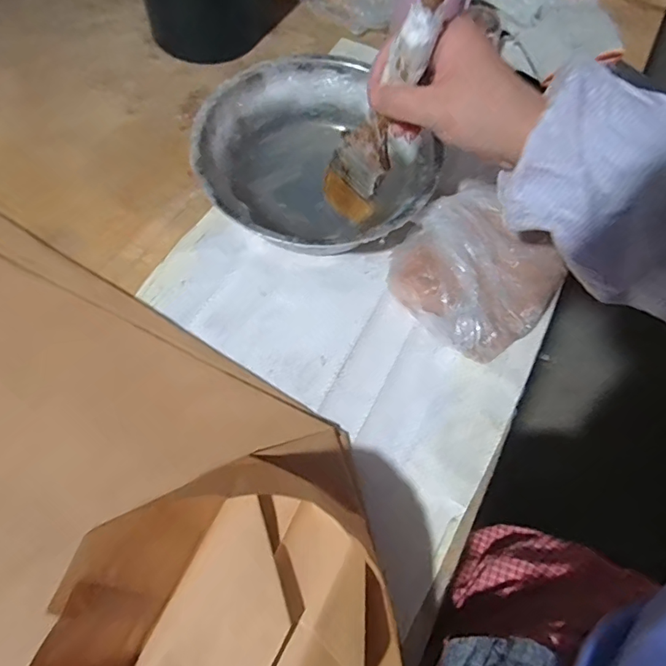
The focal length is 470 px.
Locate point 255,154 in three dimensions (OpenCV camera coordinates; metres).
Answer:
(-0.081, -0.187, 0.486)

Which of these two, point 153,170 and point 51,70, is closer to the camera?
point 153,170

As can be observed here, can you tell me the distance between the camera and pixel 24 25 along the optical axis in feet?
1.944

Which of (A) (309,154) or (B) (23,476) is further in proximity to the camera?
(A) (309,154)

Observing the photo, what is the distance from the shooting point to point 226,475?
33.2 cm

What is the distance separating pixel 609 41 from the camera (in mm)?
539

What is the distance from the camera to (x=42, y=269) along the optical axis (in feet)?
1.459

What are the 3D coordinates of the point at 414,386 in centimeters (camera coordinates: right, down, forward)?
(7.3, 4.8, 42.1)

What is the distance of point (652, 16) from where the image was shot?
675 mm

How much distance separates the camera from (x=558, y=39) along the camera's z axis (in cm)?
54.5

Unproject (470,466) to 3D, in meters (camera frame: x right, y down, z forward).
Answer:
(0.116, 0.112, 0.396)

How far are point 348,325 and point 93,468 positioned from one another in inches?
9.65

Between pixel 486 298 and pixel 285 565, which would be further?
pixel 486 298

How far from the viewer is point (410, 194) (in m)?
0.460

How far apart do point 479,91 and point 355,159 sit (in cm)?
11.0

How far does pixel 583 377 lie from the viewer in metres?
1.147

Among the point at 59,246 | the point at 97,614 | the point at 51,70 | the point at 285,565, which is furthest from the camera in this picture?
the point at 51,70

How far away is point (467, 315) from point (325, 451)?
0.163 m

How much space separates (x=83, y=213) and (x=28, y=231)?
5.4 cm

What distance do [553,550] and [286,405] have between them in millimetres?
303

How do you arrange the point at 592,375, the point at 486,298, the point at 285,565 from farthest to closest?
the point at 592,375 → the point at 486,298 → the point at 285,565

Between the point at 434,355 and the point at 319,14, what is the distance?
49.7cm

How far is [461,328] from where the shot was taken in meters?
0.394
